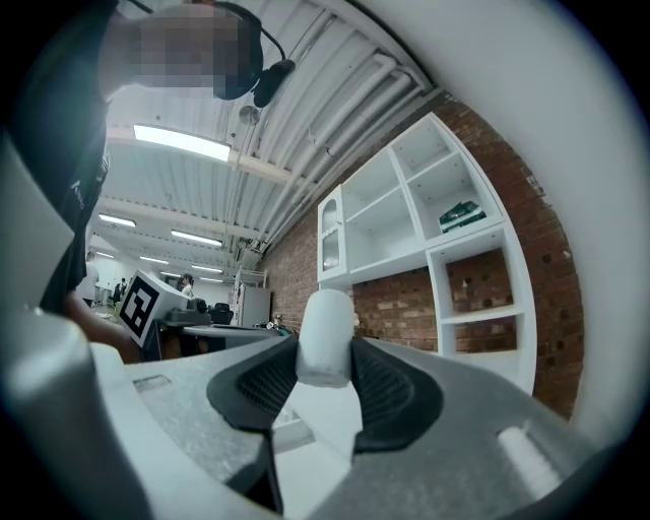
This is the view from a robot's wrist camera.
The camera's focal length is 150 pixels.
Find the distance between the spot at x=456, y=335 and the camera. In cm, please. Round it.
57cm or so.
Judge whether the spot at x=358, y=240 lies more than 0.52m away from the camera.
Yes
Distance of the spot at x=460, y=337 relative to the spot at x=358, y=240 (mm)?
The distance is about 783mm.
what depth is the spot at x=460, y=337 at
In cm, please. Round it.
Approximately 55cm.
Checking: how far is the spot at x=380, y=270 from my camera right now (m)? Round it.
Somewhere near 0.79m.
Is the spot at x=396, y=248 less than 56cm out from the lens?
No
